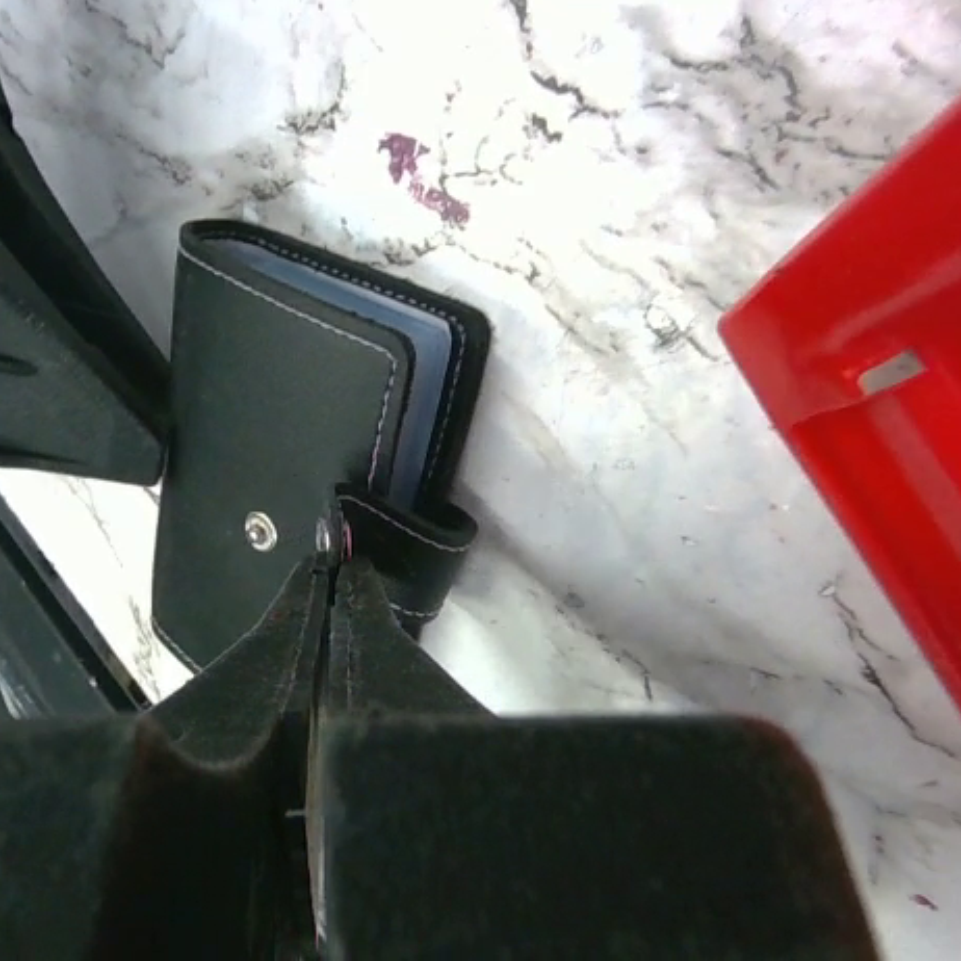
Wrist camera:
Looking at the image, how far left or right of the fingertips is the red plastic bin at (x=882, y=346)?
Right 2.0 inches.
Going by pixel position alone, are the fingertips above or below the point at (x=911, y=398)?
Below.
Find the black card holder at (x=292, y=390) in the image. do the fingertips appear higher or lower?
Lower.
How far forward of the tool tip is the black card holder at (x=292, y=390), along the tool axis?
Around 1.3 inches.
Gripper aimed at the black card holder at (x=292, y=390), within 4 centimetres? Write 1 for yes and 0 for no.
1
